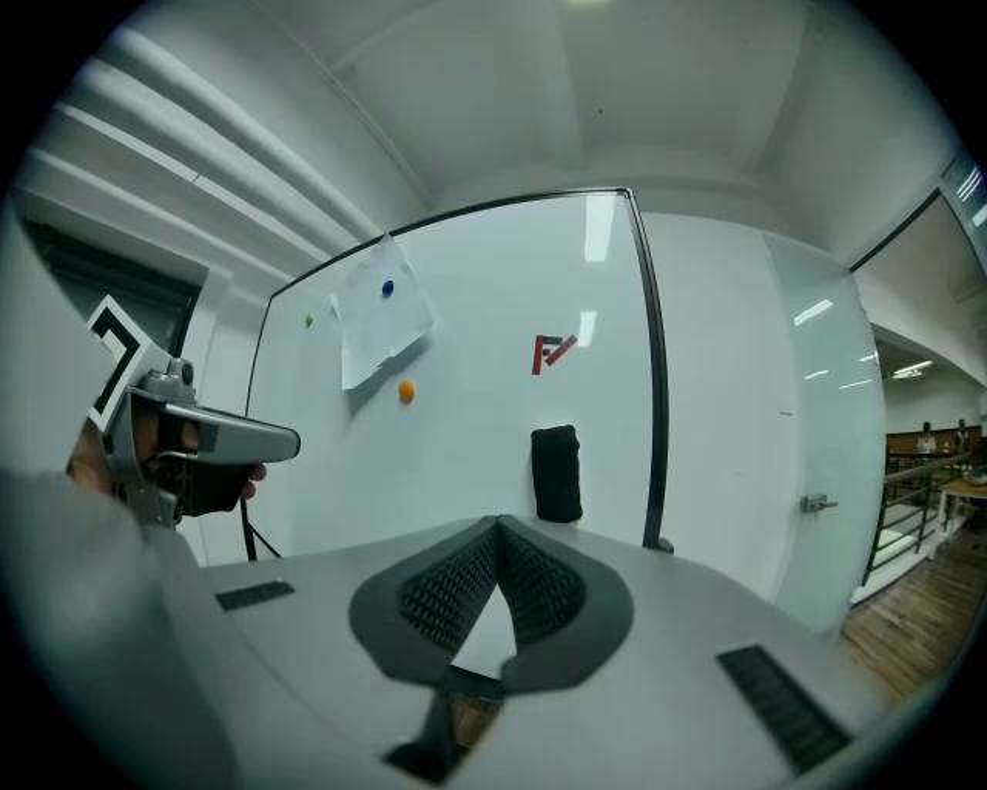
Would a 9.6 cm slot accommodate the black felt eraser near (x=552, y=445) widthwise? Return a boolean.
true
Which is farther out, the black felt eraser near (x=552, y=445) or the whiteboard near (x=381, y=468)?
Farther: the whiteboard
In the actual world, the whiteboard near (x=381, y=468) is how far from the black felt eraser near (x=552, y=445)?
Just about 29.4 cm.
